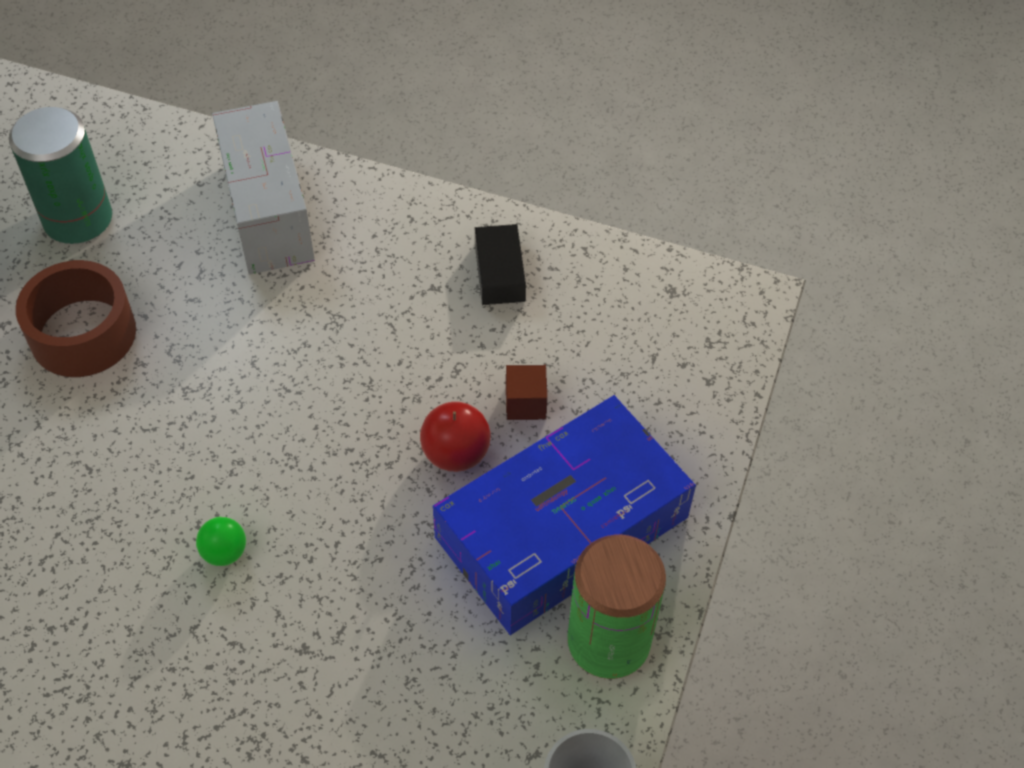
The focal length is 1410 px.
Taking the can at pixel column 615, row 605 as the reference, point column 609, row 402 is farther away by 0.6 ft.
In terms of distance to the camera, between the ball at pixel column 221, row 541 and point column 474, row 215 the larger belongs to point column 474, row 215.
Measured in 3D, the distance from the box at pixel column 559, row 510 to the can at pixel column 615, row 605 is 0.4 ft.
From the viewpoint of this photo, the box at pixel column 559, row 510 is 3.7 ft away.
